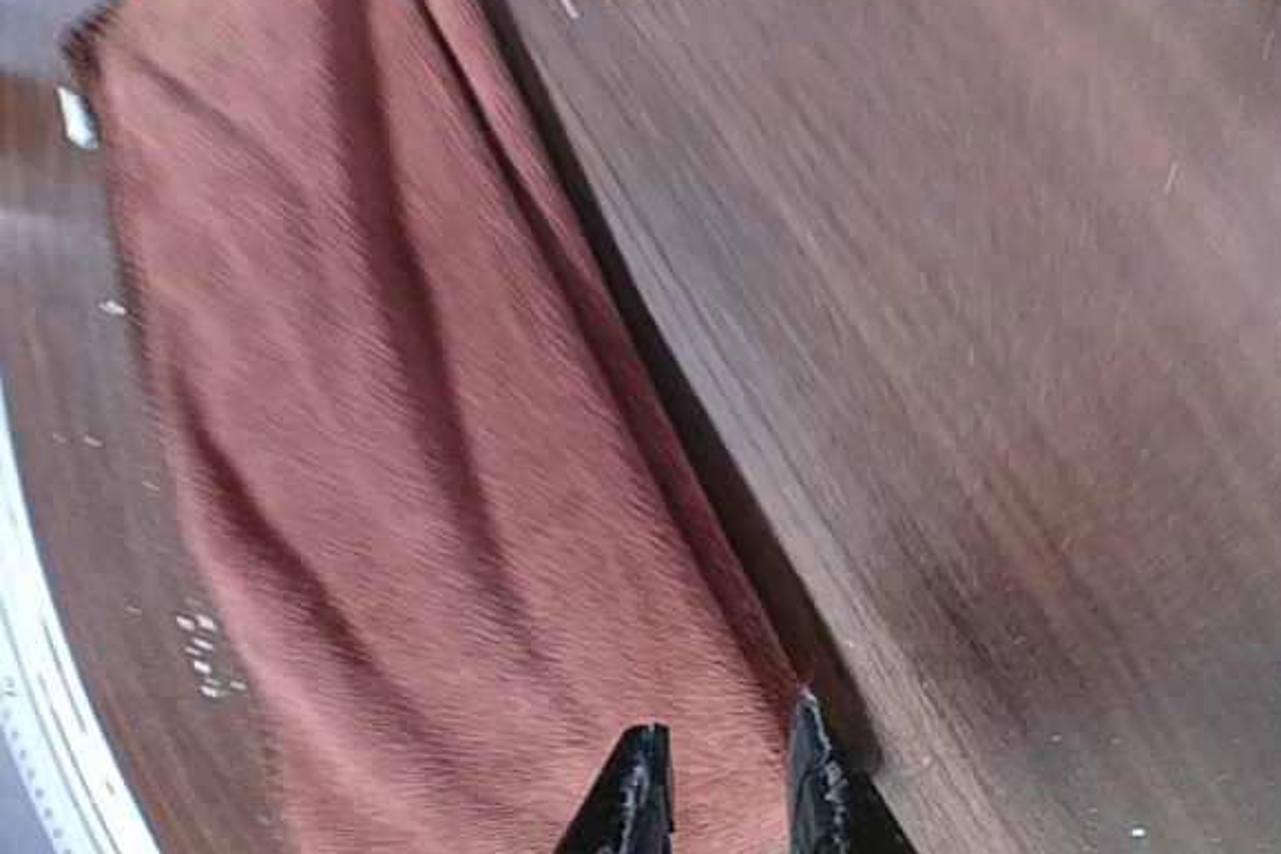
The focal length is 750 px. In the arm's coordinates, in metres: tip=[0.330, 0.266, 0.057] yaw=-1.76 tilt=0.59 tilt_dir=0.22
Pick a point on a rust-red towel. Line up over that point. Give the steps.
Rust-red towel: at (450, 525)
Spot straight below the gripper: (791, 667)
Offset right in the picture ≈ -0.075 m
Offset up in the picture ≈ 0.025 m
Picture right, in the arm's axes = (cos(yaw), sin(yaw)) = (cos(-1.76), sin(-1.76)) = (-0.188, -0.982)
Picture up, in the arm's axes = (-sin(yaw), cos(yaw)) = (0.982, -0.188)
Move = offset right × picture right + offset up × picture up = -0.075 × (-0.188, -0.982) + 0.025 × (0.982, -0.188) = (0.039, 0.069) m
New position = tip + move = (0.330, 0.266) + (0.039, 0.069) = (0.369, 0.335) m
Distance to move = √(0.039² + 0.069²) = 0.079 m
Lined up before the move (within 0.02 m)? 0.079 ≥ 0.02, so no
